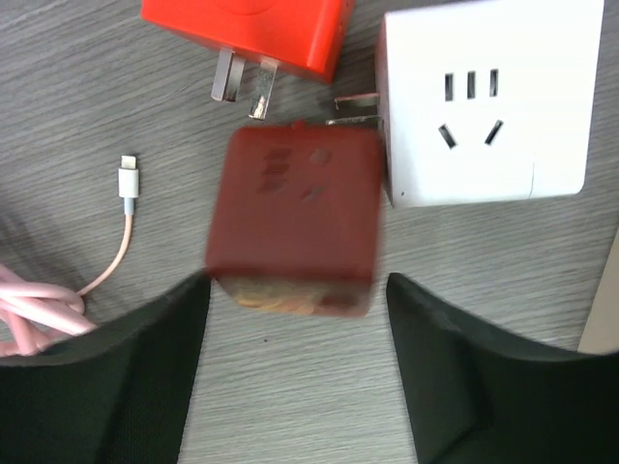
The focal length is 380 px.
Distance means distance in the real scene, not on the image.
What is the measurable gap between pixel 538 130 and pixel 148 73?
16.3cm

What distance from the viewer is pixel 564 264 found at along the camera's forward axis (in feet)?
0.598

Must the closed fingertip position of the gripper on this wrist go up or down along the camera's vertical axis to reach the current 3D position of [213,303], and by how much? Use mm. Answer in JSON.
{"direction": "down", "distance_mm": 20}

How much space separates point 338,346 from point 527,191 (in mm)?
128

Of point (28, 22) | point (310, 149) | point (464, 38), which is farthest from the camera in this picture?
point (28, 22)

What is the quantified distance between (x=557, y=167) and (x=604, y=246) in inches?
3.64

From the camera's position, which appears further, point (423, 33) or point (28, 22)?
point (28, 22)

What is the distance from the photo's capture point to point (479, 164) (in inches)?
4.62

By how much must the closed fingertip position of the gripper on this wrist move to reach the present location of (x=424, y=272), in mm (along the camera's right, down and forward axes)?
(60, 1, 41)

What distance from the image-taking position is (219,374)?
0.729 ft

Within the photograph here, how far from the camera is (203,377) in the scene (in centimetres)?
22.4

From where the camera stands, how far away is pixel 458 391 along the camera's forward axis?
0.083 meters

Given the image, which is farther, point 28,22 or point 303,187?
point 28,22

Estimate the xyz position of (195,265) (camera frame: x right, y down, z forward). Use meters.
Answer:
(-0.061, 0.017, 0.203)

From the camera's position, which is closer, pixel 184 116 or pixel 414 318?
pixel 414 318

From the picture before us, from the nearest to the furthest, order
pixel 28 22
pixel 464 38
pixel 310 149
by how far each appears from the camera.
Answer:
1. pixel 464 38
2. pixel 310 149
3. pixel 28 22

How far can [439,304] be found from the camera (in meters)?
0.108

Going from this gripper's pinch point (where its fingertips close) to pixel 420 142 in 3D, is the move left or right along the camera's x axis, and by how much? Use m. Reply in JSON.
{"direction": "right", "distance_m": 0.037}

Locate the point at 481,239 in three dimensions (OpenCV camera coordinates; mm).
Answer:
(82, 2, 183)

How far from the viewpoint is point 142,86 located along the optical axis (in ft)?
0.582

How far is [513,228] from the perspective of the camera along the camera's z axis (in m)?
0.180

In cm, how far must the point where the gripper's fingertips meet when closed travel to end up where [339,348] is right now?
7.7

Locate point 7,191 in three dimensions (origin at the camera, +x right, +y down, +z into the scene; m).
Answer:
(-0.162, -0.023, 0.201)

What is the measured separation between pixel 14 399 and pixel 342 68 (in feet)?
0.525

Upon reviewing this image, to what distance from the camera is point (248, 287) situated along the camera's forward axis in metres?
0.128

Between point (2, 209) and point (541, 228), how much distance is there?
0.913ft

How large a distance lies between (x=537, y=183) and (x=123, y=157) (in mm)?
177
